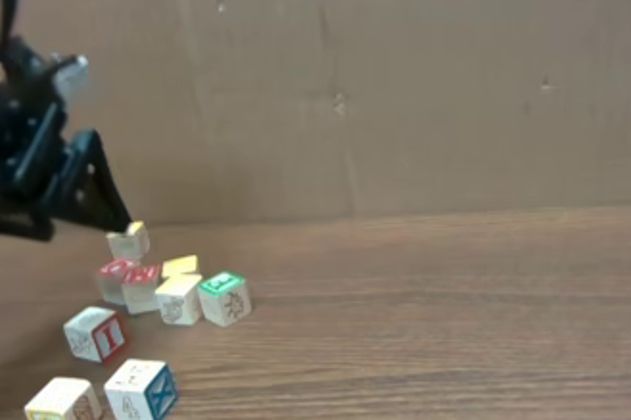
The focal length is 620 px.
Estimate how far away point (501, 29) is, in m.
0.54
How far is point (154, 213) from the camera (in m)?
0.72
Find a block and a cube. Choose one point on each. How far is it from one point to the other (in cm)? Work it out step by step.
Block: at (62, 409), depth ≈ 38.6 cm
Cube: at (96, 340), depth ≈ 47.1 cm
Offset across the image ≈ 3.1 cm
Depth offset = 47.1 - 38.6 = 8.5 cm
Distance = sqrt(offset across the image^2 + depth offset^2) = sqrt(3.1^2 + 8.5^2) = 9.0 cm
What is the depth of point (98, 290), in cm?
59.2
